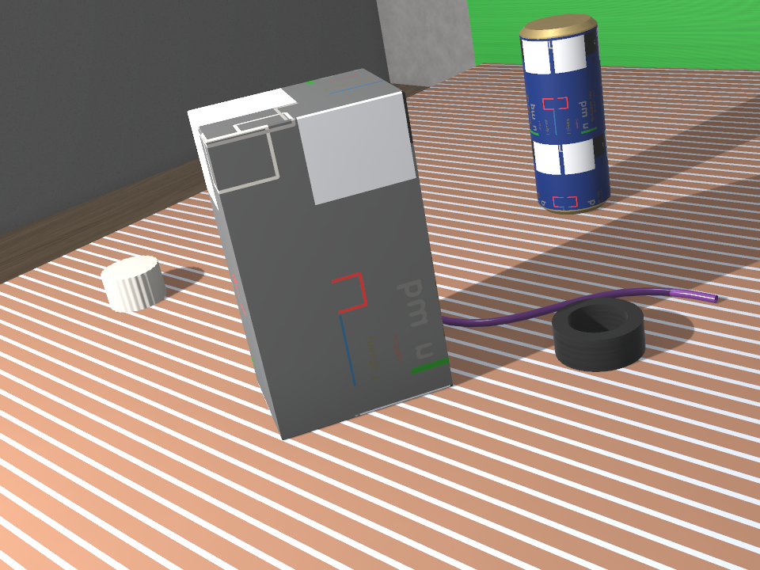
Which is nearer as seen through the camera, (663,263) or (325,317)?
(325,317)

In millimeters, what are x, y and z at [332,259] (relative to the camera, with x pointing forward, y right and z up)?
(479, -23, 13)

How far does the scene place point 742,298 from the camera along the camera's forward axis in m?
0.559

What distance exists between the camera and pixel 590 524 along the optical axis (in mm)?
409

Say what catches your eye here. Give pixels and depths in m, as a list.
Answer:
- can (566, 112): 0.676 m
- box (326, 246): 0.475 m

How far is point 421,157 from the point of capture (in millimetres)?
894

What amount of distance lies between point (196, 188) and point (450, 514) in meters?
3.347

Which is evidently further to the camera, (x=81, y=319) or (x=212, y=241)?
(x=212, y=241)

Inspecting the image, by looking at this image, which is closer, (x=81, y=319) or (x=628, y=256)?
(x=628, y=256)

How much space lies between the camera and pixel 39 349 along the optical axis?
660 mm

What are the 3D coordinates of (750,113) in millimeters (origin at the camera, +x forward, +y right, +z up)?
(846, 319, 147)

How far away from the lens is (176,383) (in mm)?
583

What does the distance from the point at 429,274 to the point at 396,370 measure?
0.178ft

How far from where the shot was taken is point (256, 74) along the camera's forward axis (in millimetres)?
4145

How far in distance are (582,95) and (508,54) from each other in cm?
50.0

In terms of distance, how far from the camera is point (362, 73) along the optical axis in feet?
1.664

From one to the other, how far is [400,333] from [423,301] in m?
0.021

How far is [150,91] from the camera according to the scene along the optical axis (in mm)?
3844
